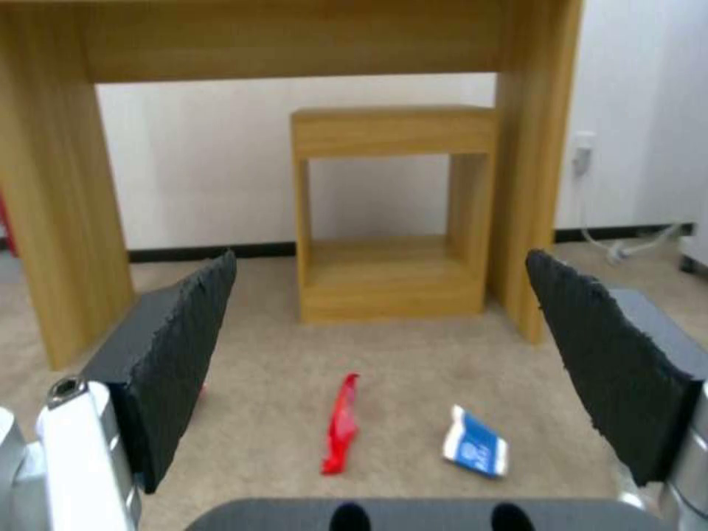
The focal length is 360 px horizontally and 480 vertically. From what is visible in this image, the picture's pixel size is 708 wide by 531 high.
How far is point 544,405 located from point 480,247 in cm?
39.9

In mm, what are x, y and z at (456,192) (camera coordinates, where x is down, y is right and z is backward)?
(-198, 369, -1269)

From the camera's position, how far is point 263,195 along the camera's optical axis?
147.3cm

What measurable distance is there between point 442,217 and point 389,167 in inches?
11.25

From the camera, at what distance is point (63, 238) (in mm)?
954

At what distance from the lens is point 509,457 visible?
2.278ft

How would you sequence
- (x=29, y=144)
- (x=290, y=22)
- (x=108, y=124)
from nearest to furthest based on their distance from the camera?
1. (x=29, y=144)
2. (x=290, y=22)
3. (x=108, y=124)

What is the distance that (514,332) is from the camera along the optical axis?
1.033 metres

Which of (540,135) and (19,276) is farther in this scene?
(19,276)

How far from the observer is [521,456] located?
2.276 ft

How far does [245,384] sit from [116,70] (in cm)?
83.7

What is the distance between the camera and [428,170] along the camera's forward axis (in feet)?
4.851

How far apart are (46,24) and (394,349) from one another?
112.5 cm

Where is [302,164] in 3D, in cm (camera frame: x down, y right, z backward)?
(-22.1, -15.0, -102.6)

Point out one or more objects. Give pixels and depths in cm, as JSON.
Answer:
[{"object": "carton", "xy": [475, 450], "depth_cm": 66.9}, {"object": "red wrapper", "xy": [339, 424], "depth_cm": 73.2}]

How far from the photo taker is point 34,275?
2.859 ft

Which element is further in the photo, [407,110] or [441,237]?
[441,237]

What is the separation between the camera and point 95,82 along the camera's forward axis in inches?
42.58
